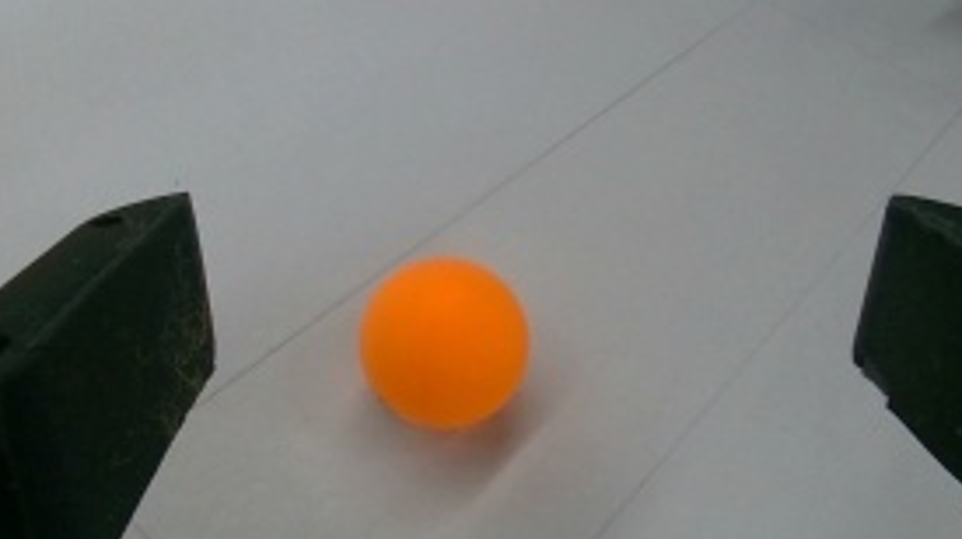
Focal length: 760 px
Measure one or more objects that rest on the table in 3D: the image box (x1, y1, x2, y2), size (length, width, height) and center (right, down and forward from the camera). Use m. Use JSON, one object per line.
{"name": "orange ball", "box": [360, 259, 528, 430], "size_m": [0.037, 0.031, 0.037], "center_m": [-0.009, 0.023, 0.178]}

